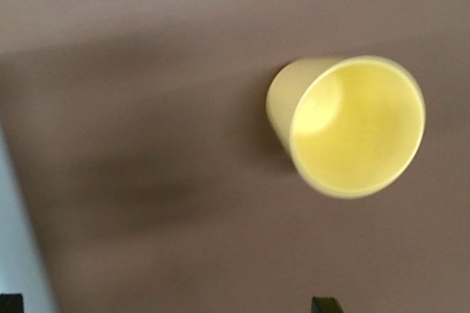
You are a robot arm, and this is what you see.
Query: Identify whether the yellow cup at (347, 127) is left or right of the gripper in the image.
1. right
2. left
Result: 1
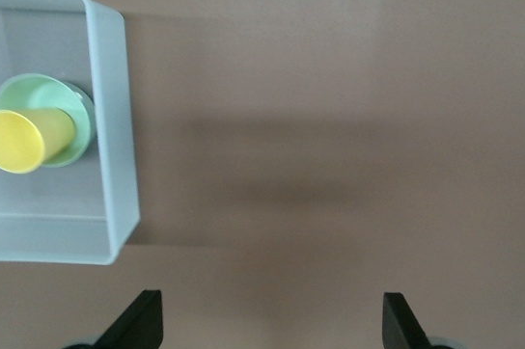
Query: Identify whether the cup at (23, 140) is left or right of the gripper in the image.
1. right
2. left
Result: 2
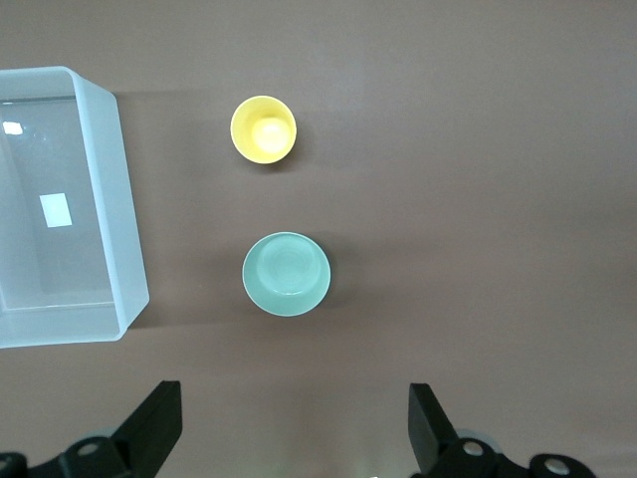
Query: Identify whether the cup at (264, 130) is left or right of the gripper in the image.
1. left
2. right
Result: 1
